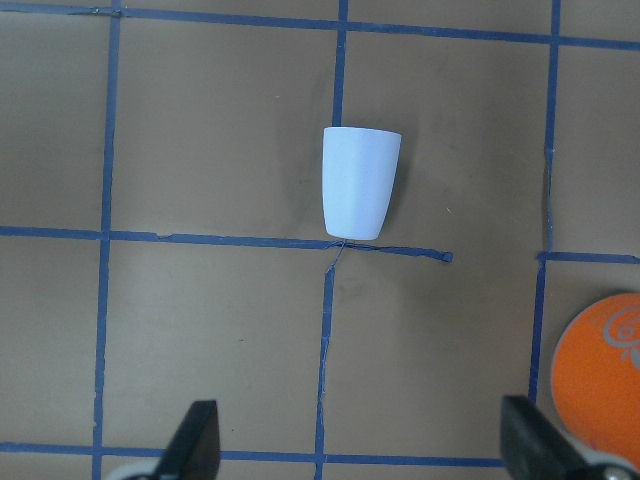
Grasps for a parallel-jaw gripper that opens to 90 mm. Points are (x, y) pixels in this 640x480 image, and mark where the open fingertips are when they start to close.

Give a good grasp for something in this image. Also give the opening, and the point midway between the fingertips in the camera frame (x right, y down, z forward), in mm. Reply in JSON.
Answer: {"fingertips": [[312, 182], [399, 191]], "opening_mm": 90, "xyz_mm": [36, -56, 480]}

